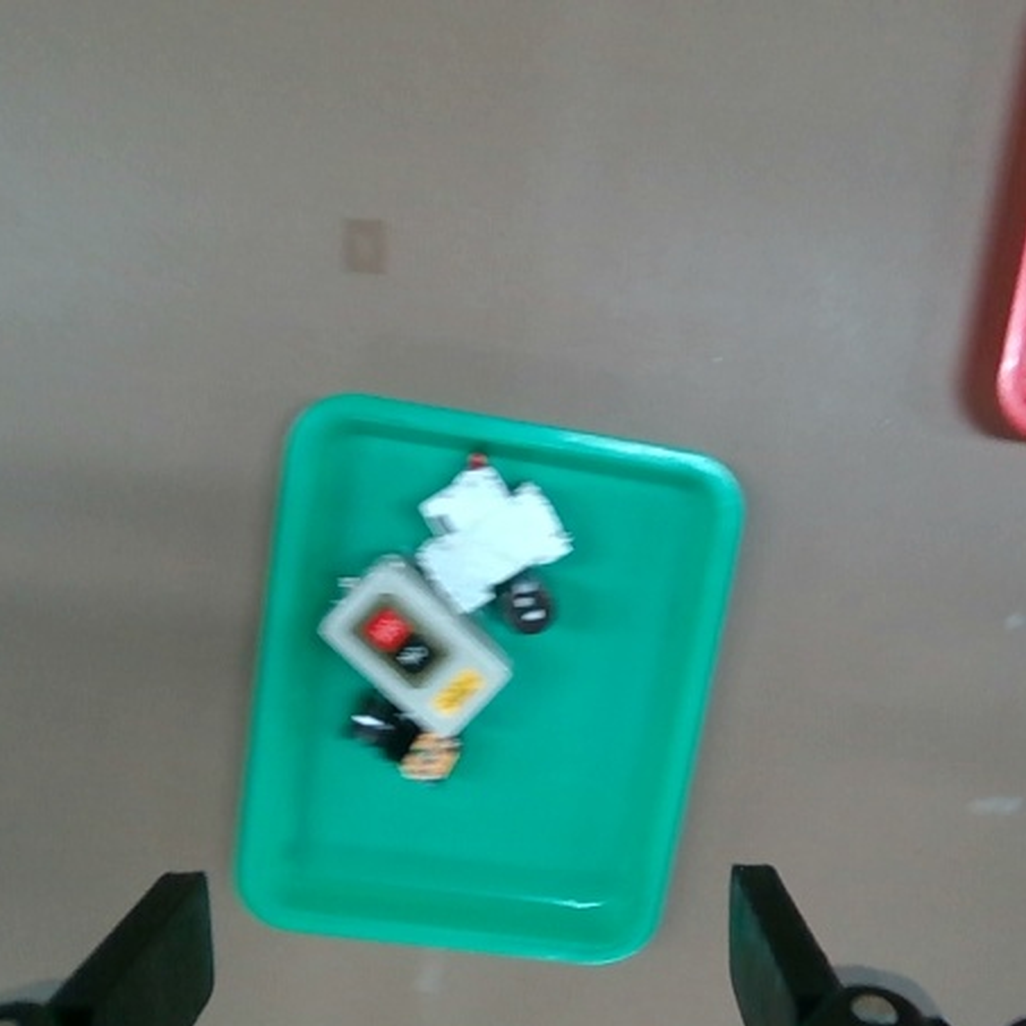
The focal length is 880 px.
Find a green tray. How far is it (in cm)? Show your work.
Location: (535, 855)
Edges: (442, 945), (524, 424)
Size in the image = sqrt((524 - 442)^2 + (945 - 424)^2) = 527 px
Actual size ≈ 32.8 cm
Distance = focal length * actual size / size in the image = 880 * 32.8 / 527 = 54.8 cm
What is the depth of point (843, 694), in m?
0.561
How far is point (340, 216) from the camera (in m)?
0.489
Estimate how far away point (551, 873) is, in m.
0.568
